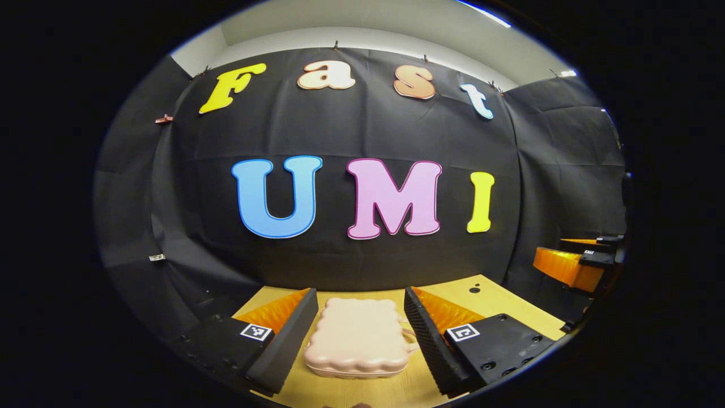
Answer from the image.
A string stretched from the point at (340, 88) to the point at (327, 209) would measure 56.7 centimetres.
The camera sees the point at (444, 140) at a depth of 69.5 centimetres.
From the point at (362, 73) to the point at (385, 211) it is 69.9 centimetres.
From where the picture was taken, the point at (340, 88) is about 60.1 centimetres away.
